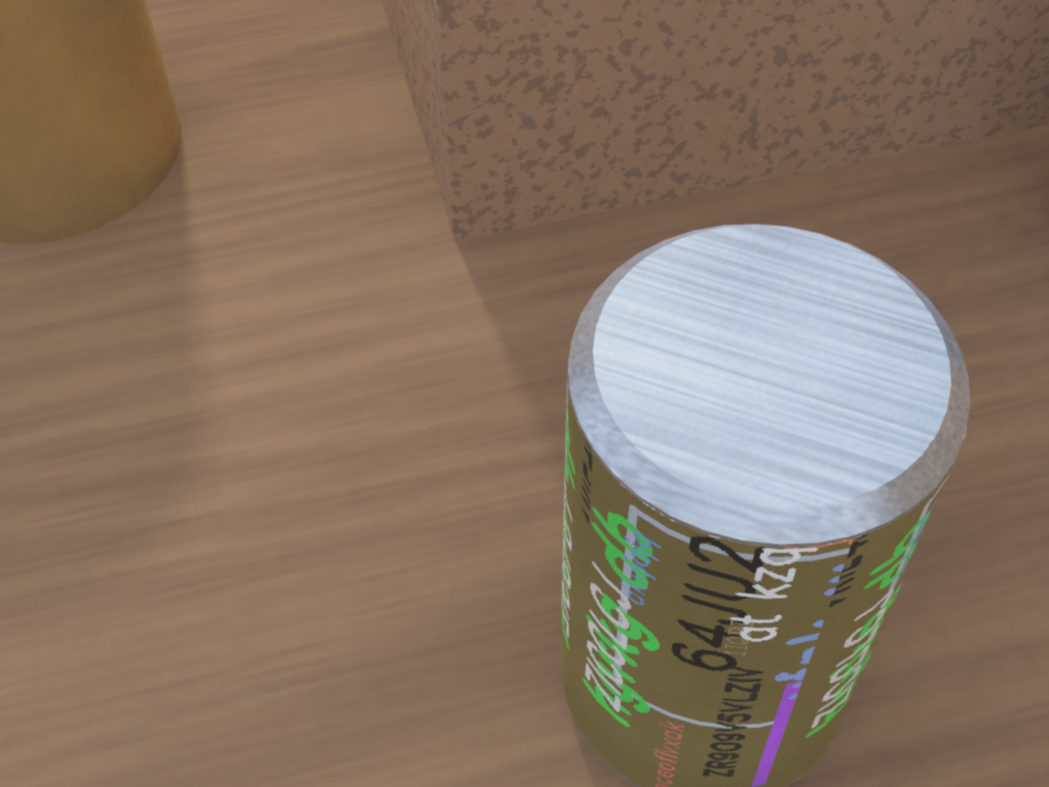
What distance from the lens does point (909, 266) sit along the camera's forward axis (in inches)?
15.70

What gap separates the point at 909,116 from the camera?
41.3 cm

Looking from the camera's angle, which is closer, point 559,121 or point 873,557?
point 873,557

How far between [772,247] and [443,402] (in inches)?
5.87

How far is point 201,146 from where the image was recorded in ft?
1.413

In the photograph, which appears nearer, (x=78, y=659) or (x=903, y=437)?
(x=903, y=437)

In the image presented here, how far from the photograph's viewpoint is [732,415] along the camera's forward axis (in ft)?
0.721

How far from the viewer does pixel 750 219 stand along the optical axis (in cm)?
41.0

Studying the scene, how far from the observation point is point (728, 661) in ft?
0.802

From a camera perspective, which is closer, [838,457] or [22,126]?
[838,457]

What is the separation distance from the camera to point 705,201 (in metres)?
0.415

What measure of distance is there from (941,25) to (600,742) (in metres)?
0.221

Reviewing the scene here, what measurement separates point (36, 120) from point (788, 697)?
0.821ft

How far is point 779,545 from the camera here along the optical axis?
0.691ft

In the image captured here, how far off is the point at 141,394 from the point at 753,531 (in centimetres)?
21.6

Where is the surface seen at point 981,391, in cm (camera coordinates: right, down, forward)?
(12.3, -0.1, 37.2)

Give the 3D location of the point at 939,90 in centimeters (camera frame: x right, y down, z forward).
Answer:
(12.2, -8.9, 40.8)
